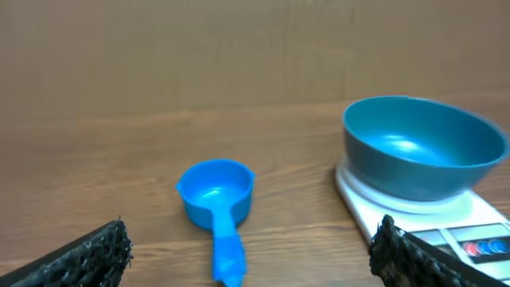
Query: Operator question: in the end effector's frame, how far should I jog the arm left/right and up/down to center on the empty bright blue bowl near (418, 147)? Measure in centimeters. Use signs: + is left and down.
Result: (-23.1, 9.2)
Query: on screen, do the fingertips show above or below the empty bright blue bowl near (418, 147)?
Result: below
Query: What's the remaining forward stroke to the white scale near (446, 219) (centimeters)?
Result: 14.4
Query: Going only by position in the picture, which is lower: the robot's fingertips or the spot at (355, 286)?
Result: the spot at (355, 286)
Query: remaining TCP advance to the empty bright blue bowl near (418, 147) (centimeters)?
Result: 25.6
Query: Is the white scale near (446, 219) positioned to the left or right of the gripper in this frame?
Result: right
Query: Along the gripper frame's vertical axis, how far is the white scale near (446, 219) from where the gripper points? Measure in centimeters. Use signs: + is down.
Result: 12.4
